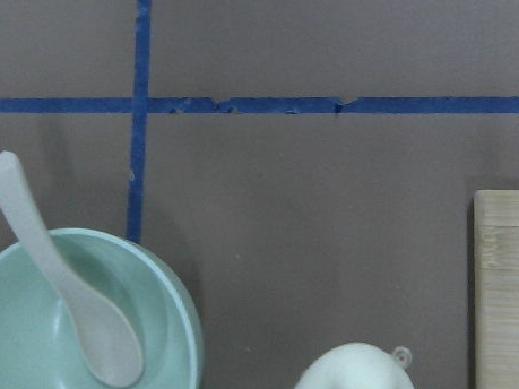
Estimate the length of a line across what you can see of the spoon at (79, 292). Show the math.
Real size: about 15.2 cm
Edges: (2, 152), (130, 385)
Apparent size = sqrt((130 - 2)^2 + (385 - 152)^2) = 266 px
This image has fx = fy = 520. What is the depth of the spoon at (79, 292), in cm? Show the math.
Depth = focal length * real size / apparent size = 520 * 15.2 / 266 = 29.7 cm
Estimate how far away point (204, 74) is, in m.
0.329
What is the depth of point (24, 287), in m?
0.297
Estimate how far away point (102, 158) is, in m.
0.333
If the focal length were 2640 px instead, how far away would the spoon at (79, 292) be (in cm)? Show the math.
Depth = focal length * real size / apparent size = 2640 * 15.2 / 266 = 150.9 cm
